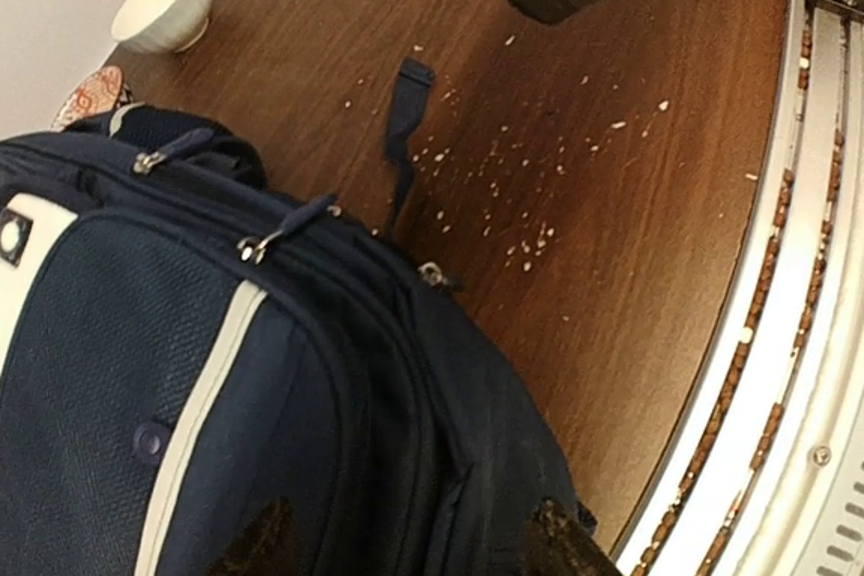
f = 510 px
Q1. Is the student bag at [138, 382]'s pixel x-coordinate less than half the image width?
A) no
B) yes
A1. B

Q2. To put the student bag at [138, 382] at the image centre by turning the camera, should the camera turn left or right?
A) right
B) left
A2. B

